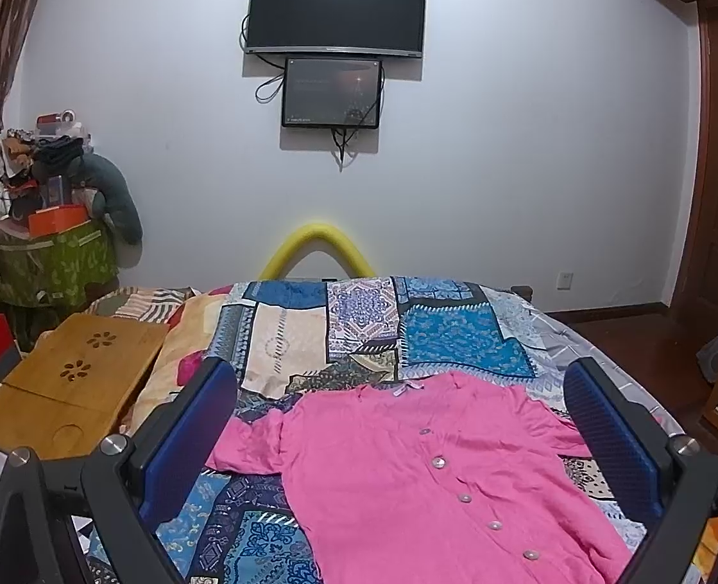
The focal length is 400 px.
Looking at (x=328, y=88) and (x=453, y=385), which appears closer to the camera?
(x=453, y=385)

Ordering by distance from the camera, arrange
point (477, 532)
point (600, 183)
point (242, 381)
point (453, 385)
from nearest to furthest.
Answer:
point (477, 532) < point (453, 385) < point (242, 381) < point (600, 183)

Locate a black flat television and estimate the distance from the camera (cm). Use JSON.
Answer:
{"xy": [335, 9], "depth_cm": 127.3}

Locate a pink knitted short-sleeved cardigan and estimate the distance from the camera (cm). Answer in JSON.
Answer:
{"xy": [432, 504], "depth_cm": 37.3}

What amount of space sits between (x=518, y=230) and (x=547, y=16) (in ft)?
3.515

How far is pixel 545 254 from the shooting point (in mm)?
1827

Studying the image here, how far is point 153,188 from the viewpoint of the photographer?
1568 mm

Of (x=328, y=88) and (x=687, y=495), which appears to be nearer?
(x=687, y=495)

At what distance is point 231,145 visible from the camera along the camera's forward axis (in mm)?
1534

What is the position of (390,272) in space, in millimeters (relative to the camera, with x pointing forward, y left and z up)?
(1798, -143, 91)

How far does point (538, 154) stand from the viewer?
5.324 feet

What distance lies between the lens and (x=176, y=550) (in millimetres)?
329

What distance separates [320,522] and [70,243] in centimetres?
146.9

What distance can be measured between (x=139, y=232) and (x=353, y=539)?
1690mm

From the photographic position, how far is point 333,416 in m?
0.529

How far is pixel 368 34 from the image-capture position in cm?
132.5

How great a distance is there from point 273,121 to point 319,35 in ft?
1.322

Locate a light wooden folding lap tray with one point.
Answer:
(72, 388)

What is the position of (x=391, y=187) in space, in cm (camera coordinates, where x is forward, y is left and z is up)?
(164.7, -13.7, 44.7)

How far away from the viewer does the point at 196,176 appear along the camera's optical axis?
1.570m
